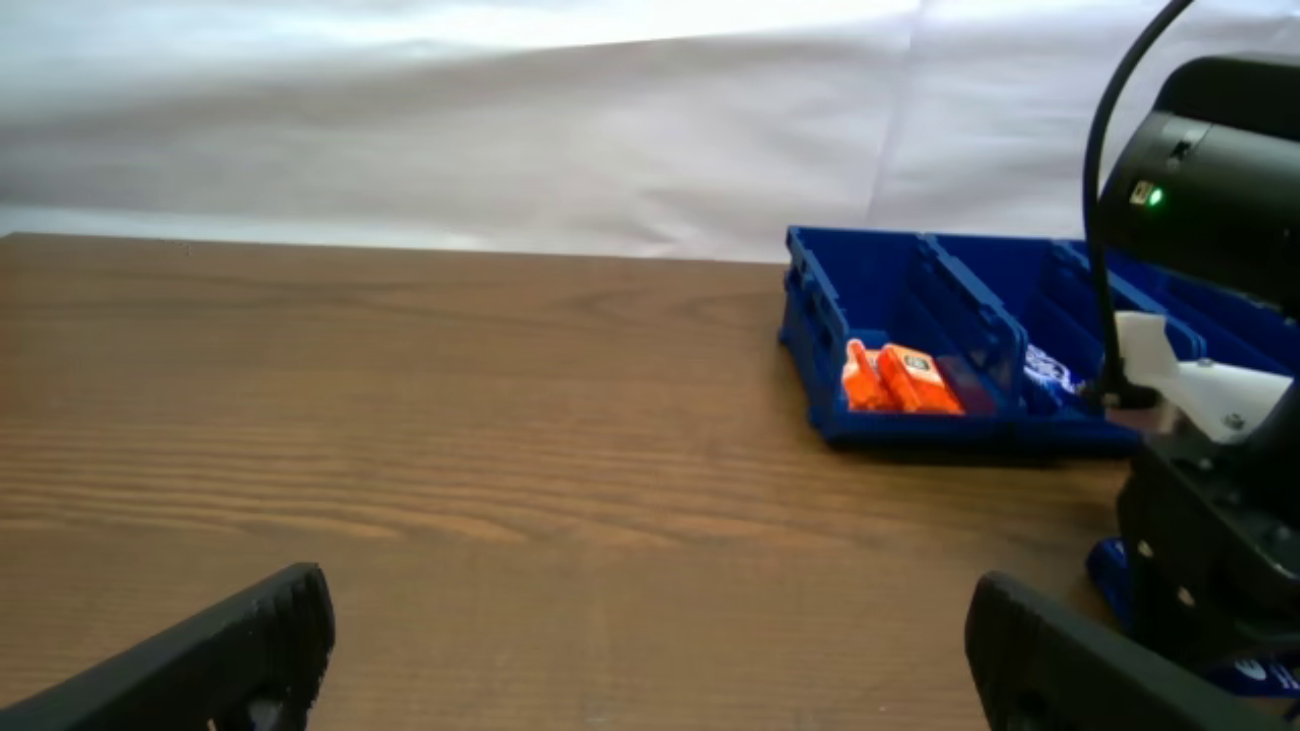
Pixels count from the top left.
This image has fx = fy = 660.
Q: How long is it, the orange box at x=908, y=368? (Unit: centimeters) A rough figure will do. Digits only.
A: 5
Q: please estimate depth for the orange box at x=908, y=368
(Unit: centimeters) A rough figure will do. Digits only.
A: 39
